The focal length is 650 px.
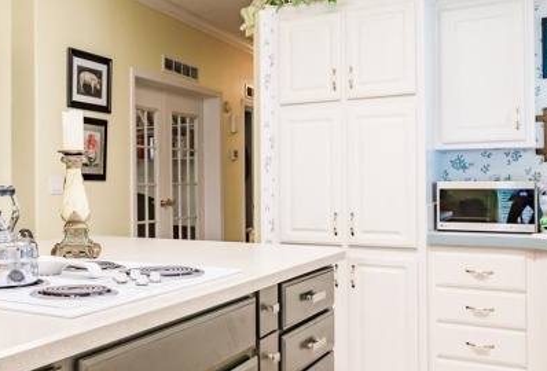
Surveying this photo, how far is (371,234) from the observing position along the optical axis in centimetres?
360

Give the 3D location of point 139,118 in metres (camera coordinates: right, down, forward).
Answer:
(-0.99, -0.49, 4.68)

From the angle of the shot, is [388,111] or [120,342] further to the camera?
[388,111]

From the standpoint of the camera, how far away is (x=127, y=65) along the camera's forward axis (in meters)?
4.32

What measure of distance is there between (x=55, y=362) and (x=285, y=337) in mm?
1067

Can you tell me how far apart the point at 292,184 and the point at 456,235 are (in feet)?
2.92

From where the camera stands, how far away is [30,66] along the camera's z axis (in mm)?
3500

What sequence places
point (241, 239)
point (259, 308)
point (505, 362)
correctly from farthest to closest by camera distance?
point (241, 239) > point (505, 362) > point (259, 308)

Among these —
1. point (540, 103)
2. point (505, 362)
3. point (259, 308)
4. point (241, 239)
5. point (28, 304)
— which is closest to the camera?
point (28, 304)

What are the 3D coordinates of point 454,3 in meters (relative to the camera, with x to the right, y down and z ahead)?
(0.98, -1.02, 3.86)

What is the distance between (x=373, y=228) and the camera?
359cm

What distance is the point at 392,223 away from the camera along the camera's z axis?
3.55 meters

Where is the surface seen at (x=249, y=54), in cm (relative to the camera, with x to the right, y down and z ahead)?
(-25, -130, 645)

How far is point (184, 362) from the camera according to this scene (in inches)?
55.5

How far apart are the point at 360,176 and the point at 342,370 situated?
105 cm

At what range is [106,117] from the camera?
4.08 metres

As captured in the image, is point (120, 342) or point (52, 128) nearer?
point (120, 342)

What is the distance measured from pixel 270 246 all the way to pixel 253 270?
0.69 m

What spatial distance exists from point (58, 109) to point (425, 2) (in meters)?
2.09

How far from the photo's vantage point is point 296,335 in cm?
207

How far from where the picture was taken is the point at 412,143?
3507 mm

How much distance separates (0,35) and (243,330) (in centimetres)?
267

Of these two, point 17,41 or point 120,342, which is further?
point 17,41
